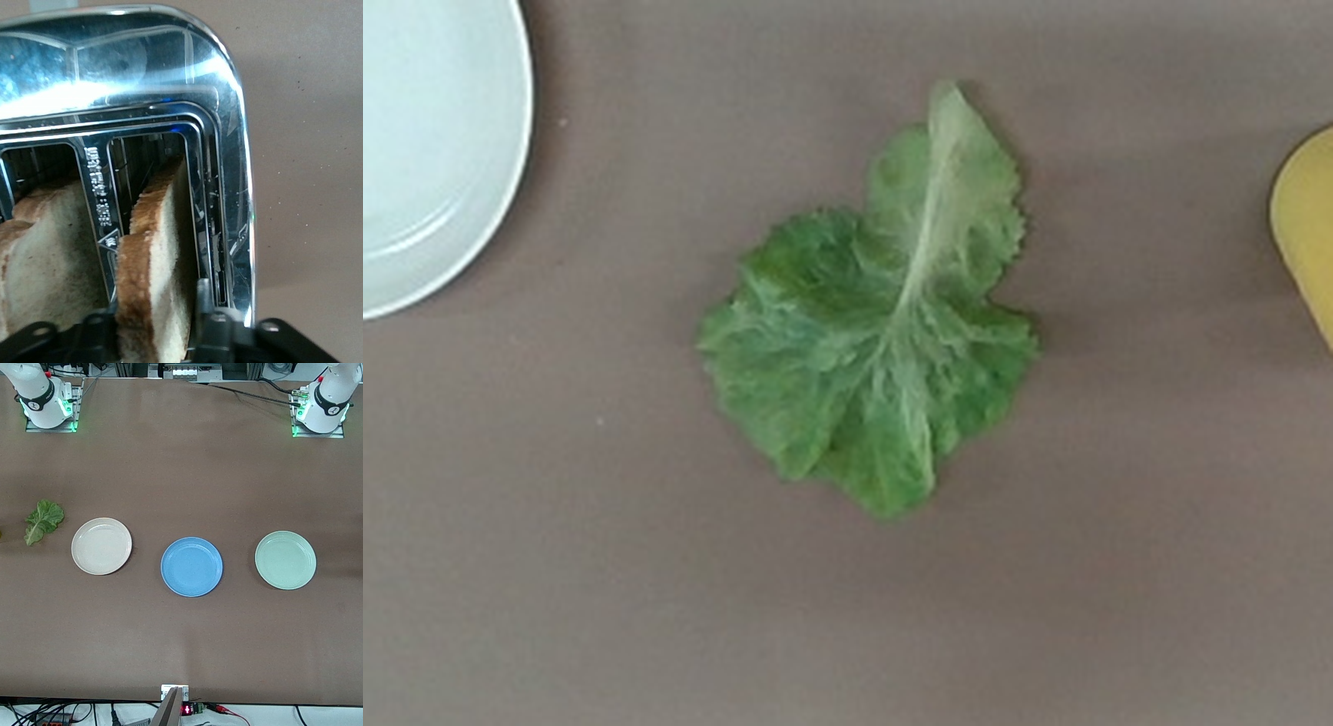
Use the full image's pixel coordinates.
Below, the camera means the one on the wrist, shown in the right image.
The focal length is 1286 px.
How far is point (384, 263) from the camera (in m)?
0.479
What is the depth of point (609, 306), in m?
0.495
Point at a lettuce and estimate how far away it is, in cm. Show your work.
Pixel: (881, 333)
Edge pixels: (755, 445), (1024, 214)
Span in the image = √((1024 − 755)² + (445 − 214)²) = 355 px
True span ≈ 14.1 cm
Depth = focal length × true span / span in the image = 1286 × 14.1 / 355 = 51.1 cm
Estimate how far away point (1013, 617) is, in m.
0.547
